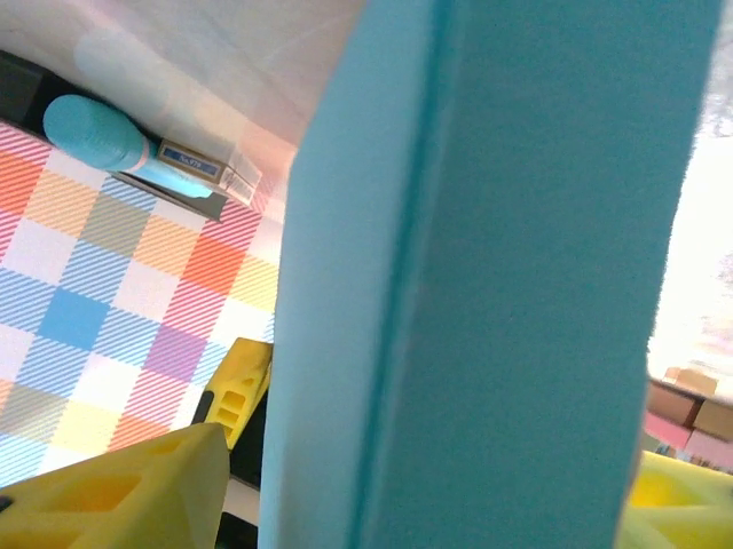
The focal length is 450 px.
Range to the point at (96, 352)? Answer: About 31 in
Range to the point at (146, 427)? Answer: About 32 in
Range to the point at (657, 435)? Answer: About 26 in
Range to the point at (417, 235)? Answer: About 2 in
Range to the point at (58, 374)? Answer: About 30 in
